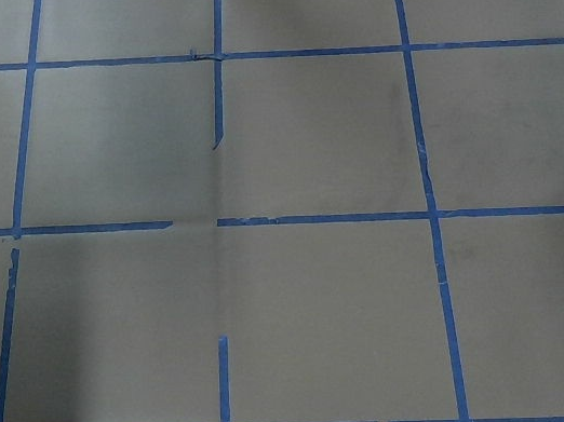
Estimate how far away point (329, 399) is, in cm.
79.4
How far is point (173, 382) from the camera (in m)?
0.81
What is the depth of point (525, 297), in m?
0.83
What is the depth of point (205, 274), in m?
0.86
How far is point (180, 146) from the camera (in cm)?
93.2
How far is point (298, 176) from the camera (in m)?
0.90
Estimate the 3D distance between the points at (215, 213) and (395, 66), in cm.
30.4
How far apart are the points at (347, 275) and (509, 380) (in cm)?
20.0
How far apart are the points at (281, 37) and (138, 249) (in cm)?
34.9
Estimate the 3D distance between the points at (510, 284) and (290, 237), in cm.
24.7
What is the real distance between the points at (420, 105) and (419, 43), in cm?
9.5
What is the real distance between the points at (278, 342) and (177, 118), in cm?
31.2
